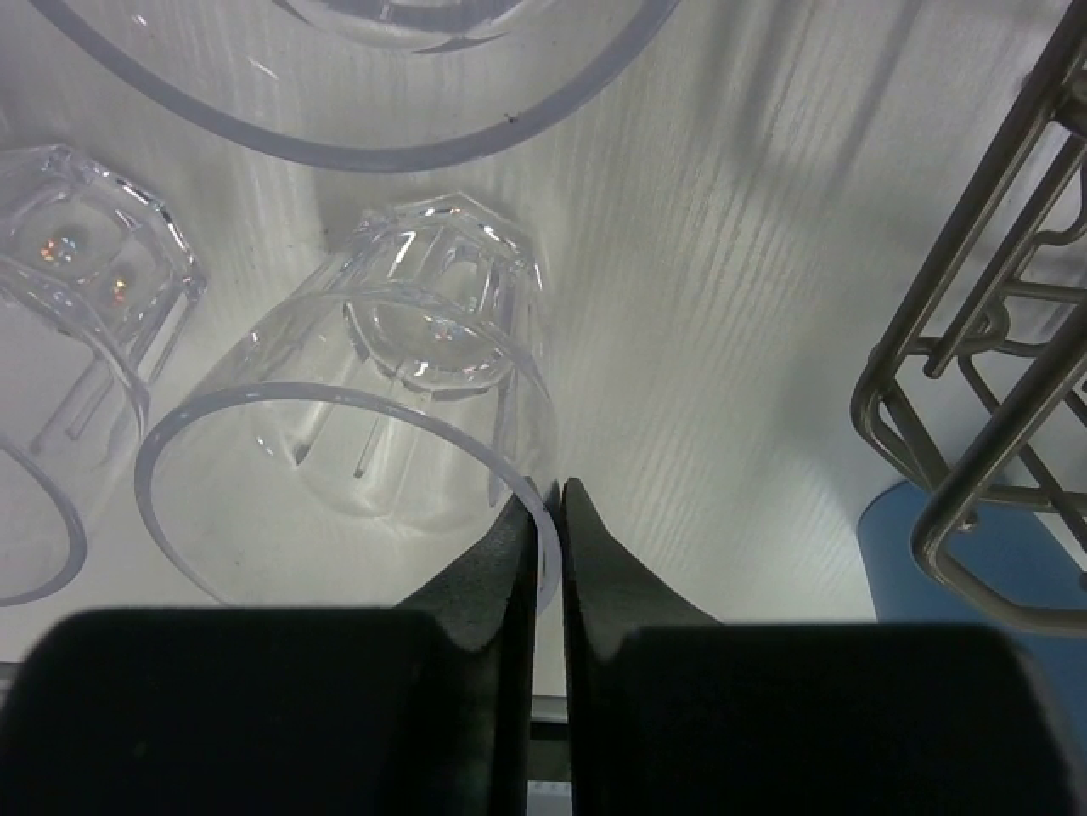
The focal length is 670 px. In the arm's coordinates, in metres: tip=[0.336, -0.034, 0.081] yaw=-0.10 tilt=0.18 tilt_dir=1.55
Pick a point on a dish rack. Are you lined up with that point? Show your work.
Dish rack: pixel (938, 349)
Spot straight below the gripper: (551, 320)
Gap right in the image ≈ 0.089 m
Gap up in the image ≈ 0.023 m (measured parallel to the ground, though from here the point appears below the landing spot)
Image right, in the arm's axes = (cos(yaw), sin(yaw)) = (cos(-0.10), sin(-0.10)) = (0.995, -0.100)
Image up, in the arm's axes = (-sin(yaw), cos(yaw)) = (0.100, 0.995)
Move = gap right × image right + gap up × image up = 0.089 × (0.995, -0.100) + 0.023 × (0.100, 0.995) = (0.091, 0.014) m
New position = tip + move = (0.336, -0.034) + (0.091, 0.014) = (0.427, -0.020) m
Distance to move = √(0.091² + 0.014²) = 0.092 m
Lined up (within 0.02 m)? 0.092 ≥ 0.02, so no
